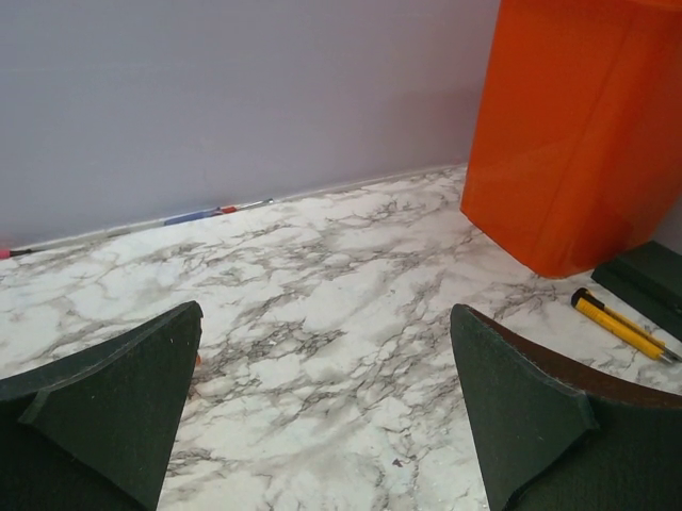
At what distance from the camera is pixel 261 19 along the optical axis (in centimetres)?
60.5

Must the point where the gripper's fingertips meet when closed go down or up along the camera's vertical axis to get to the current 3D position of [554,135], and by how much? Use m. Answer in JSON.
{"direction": "up", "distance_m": 0.183}

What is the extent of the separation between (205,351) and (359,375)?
18.1 centimetres

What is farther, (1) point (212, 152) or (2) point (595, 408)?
(1) point (212, 152)

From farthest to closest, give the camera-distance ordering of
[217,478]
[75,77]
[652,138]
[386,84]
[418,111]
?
1. [418,111]
2. [386,84]
3. [75,77]
4. [652,138]
5. [217,478]

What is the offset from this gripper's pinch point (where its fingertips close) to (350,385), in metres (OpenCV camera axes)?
(0.013, 0.119, 0.311)

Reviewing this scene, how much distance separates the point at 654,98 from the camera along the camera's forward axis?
0.456m

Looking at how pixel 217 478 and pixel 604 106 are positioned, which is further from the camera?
pixel 604 106

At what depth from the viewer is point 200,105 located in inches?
24.98

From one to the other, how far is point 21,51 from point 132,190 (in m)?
0.218

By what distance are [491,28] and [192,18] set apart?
0.556 metres

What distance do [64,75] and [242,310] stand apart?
1.255 ft

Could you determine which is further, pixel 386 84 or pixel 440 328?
pixel 386 84

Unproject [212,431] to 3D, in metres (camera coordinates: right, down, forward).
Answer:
(-0.129, 0.168, 0.407)

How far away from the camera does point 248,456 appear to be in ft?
1.281

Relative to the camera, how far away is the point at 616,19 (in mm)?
436

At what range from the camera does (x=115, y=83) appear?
0.566 meters

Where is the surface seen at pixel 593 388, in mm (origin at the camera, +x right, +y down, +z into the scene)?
(45, 23, 75)

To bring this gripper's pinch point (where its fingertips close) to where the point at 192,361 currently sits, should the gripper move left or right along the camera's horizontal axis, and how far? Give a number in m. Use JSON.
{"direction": "left", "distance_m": 0.045}

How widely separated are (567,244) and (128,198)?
26.40 inches

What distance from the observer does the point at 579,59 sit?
48.5cm

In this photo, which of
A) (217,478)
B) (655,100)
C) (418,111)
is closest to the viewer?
(217,478)

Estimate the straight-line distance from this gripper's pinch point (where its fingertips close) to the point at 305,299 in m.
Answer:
0.418

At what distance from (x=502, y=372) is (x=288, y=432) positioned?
35.5cm

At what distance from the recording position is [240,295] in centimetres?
56.2

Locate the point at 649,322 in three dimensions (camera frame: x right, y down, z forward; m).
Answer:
(0.423, 0.085, 0.573)

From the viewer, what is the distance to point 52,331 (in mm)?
492
